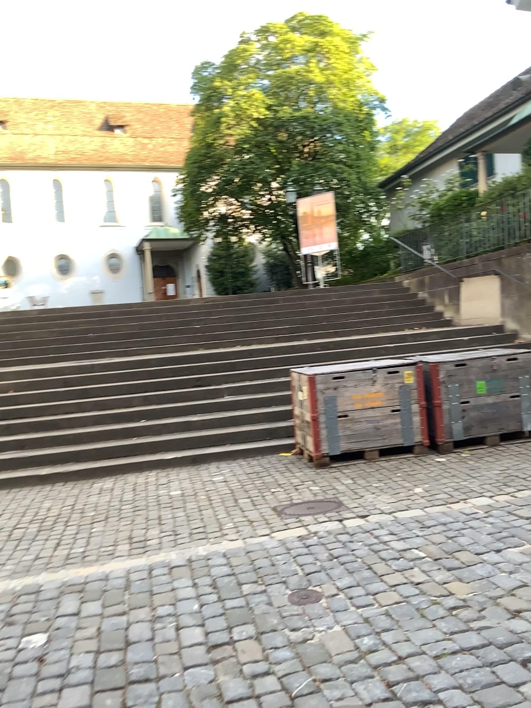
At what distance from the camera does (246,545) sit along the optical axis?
13.1 feet

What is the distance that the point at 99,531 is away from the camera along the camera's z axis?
14.9ft

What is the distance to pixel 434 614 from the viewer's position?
2773 millimetres

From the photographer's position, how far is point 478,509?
13.8 ft

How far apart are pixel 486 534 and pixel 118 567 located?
2367 millimetres

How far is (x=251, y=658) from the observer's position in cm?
256

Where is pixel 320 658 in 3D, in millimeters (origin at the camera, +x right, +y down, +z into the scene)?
(241, 1330, 2506)

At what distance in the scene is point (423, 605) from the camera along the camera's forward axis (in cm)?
287

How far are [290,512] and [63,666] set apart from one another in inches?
89.1

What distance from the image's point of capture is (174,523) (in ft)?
15.0

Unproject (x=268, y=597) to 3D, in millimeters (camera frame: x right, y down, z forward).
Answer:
(21, 1343, 3145)

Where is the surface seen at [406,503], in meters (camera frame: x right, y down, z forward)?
(1.09, 1.21, 4.51)

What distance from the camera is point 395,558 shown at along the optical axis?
11.4 feet

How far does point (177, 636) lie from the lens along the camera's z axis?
281 centimetres
